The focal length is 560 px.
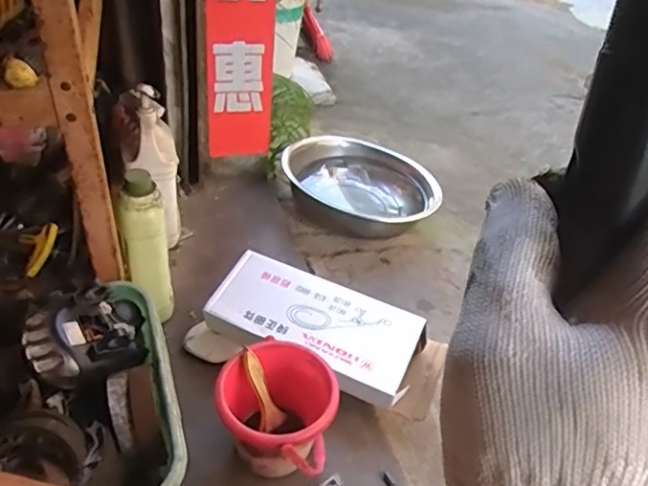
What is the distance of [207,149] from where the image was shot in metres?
1.182

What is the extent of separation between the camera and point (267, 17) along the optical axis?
43.13 inches

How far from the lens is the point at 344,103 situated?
2083 millimetres

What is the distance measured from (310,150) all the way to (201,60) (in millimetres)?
356

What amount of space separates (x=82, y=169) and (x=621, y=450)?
63.6cm

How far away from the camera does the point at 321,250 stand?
1.200 meters

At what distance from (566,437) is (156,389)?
595 millimetres

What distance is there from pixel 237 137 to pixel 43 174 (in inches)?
16.45

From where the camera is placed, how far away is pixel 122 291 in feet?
2.515

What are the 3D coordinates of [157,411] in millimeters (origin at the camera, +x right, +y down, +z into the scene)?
(-193, 196, 645)

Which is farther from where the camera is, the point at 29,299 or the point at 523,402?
the point at 29,299

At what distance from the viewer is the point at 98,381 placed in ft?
2.273

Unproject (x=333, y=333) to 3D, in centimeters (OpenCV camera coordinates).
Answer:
(1.5, 13.8, 84.9)

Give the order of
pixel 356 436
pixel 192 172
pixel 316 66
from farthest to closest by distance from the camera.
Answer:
1. pixel 316 66
2. pixel 192 172
3. pixel 356 436

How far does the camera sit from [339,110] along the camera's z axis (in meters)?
1.991

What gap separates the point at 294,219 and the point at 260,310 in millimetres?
409

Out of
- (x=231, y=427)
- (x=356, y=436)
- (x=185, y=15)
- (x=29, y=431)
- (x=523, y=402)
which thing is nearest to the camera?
(x=523, y=402)

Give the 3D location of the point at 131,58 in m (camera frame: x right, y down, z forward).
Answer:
(-0.426, -0.408, 1.230)

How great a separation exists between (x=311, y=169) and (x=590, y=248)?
1214mm

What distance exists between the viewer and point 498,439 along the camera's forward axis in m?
0.143

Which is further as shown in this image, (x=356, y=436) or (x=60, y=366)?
(x=356, y=436)

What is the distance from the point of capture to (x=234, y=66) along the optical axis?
111.6 cm
